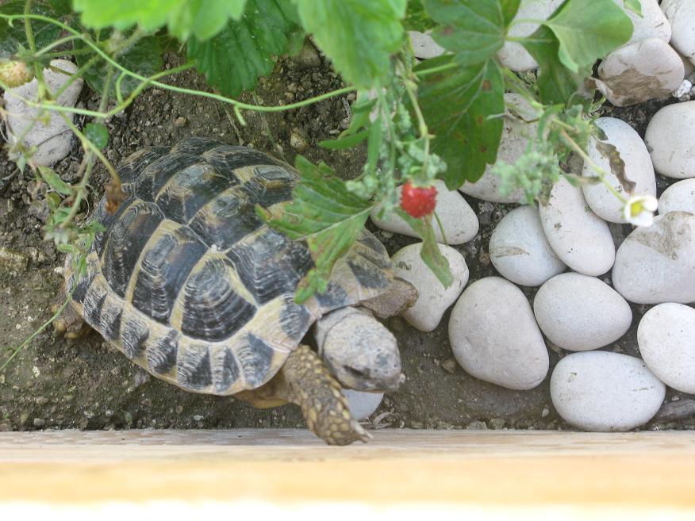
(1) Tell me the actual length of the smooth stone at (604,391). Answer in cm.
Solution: I'd guess 5.2cm.
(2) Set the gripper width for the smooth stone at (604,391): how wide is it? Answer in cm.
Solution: 3.6cm wide.
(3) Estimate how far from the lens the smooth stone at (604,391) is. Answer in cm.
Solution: Roughly 46.2cm from the viewpoint.
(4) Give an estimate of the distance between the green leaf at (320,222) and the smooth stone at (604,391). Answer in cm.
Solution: The distance is about 18.4cm.
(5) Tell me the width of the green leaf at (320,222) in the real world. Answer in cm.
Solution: I'd put it at 4.5cm.
